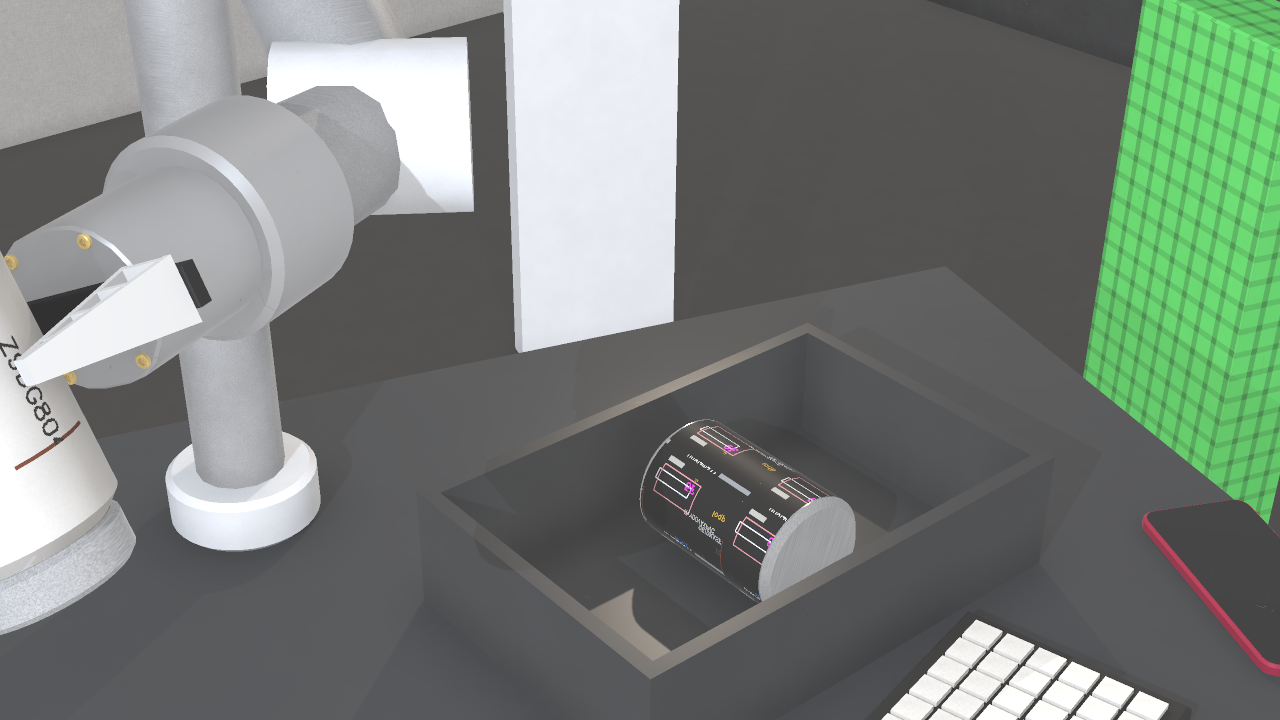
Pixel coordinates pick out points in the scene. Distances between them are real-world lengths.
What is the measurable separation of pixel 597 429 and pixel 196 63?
0.31 meters

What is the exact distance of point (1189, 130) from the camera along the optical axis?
88.72 inches

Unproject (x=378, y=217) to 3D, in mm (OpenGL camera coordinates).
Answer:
(-518, 282, -3458)

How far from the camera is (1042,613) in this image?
3.243 feet

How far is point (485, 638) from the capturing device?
0.95 metres

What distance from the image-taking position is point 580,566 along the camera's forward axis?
3.341 ft

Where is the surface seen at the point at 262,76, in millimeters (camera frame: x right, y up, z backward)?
(-886, 666, -4096)

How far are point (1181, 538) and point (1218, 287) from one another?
1312 millimetres

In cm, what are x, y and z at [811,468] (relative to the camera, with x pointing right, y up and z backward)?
(10.9, -6.9, -110.7)

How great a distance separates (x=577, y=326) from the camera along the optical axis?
2992mm

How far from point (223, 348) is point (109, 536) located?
1.604 ft

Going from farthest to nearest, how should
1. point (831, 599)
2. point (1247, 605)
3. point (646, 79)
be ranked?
point (646, 79) > point (1247, 605) > point (831, 599)

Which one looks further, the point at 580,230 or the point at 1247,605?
the point at 580,230

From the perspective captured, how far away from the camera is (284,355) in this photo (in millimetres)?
2991

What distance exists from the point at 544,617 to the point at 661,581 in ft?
0.44

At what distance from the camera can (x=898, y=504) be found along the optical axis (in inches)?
42.29

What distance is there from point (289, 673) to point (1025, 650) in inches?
15.58

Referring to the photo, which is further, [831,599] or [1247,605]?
[1247,605]

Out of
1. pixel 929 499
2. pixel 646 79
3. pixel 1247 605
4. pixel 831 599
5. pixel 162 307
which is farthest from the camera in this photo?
pixel 646 79

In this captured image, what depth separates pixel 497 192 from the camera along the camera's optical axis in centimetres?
356.1

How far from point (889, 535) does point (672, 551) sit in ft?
0.51

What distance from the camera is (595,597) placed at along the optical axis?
99.3 cm
